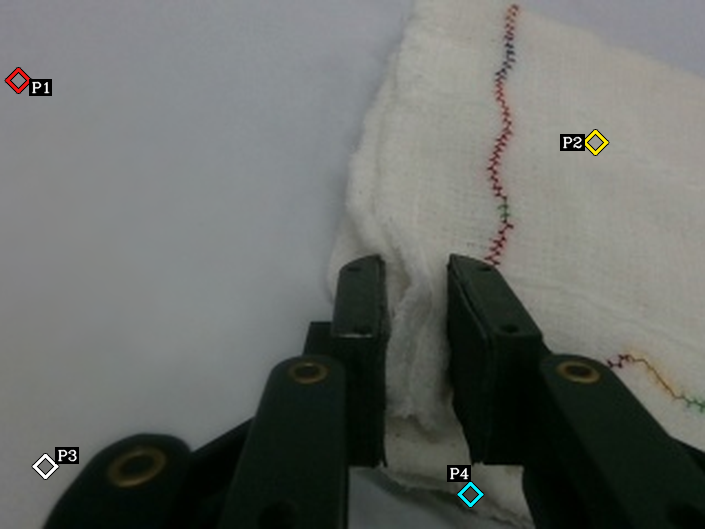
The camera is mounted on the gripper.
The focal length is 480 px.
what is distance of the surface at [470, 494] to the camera 8.3 centimeters
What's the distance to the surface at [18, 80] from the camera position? 13.7 centimeters
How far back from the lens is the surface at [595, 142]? 13.5 centimeters
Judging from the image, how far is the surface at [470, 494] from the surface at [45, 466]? 8.1 centimeters
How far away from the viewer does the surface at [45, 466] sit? 9.5 centimeters
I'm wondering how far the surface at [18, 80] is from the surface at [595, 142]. 16.4 centimeters
